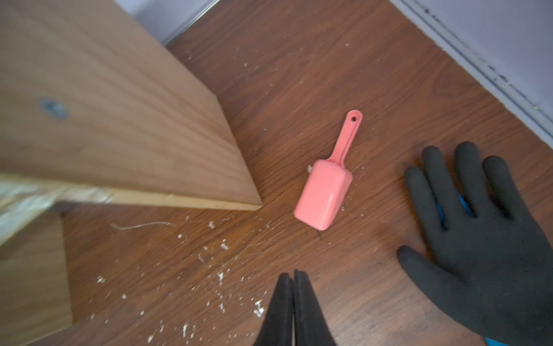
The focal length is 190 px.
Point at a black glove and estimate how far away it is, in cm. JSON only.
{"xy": [479, 239], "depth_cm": 19.2}
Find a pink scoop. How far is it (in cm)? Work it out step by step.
Pixel: (324, 191)
Edge pixels: (308, 224), (359, 111)
Size in the image = sqrt((359 - 308)^2 + (224 - 111)^2) = 124 px
Physical size: about 16.7 cm
Depth = focal length * physical size / size in the image = 190 * 16.7 / 124 = 25.6 cm
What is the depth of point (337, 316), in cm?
23.2
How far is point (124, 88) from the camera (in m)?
0.15
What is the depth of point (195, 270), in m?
0.29
